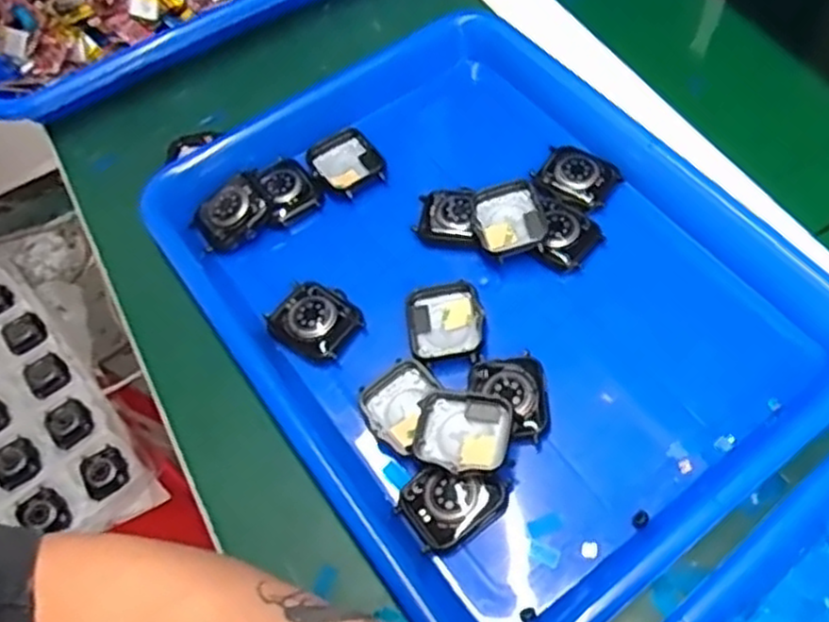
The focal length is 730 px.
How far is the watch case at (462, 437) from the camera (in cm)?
33.8
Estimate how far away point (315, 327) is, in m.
0.373
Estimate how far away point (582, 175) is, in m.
0.417
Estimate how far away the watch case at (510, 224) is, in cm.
39.5
